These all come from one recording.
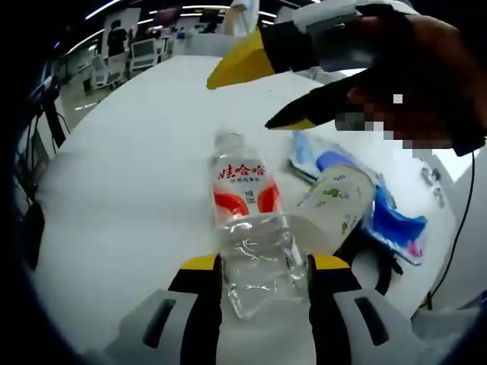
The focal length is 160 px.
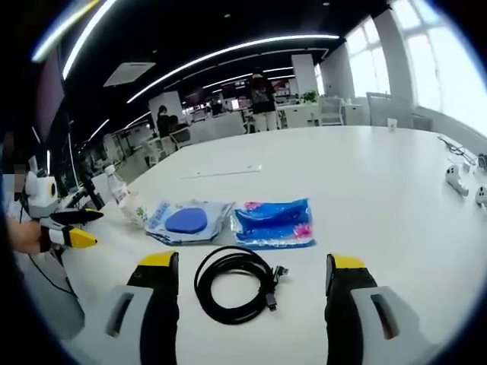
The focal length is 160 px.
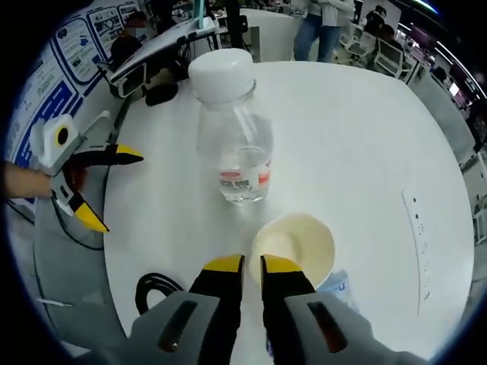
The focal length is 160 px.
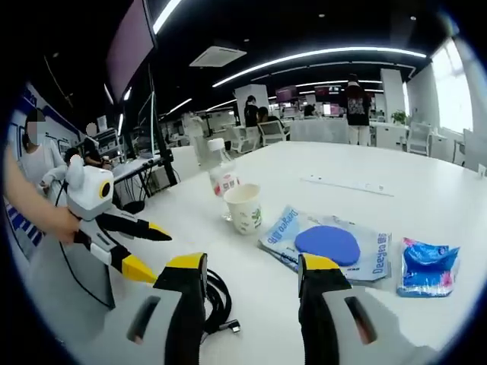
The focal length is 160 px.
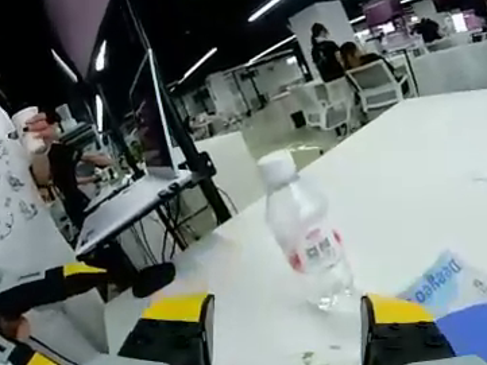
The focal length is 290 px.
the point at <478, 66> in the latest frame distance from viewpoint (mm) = 705
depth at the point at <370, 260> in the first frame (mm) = 157
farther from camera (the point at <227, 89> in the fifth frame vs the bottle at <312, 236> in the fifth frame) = point at <227, 89> in the fifth frame
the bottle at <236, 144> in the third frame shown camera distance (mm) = 93
